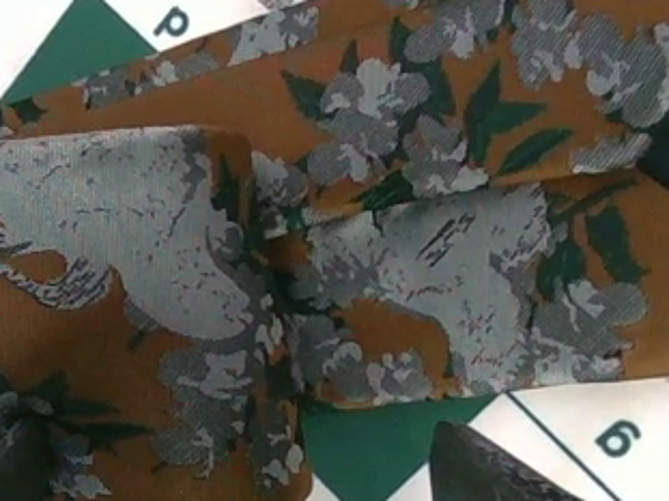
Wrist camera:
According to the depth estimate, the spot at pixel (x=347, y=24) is 6.5 inches from the camera.
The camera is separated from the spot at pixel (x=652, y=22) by 5.6 inches.
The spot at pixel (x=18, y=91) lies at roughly 7.3 inches from the camera.
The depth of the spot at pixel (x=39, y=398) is 5.3 inches.
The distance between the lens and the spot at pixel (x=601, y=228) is 5.9 inches.
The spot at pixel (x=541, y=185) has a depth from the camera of 6.0 inches.
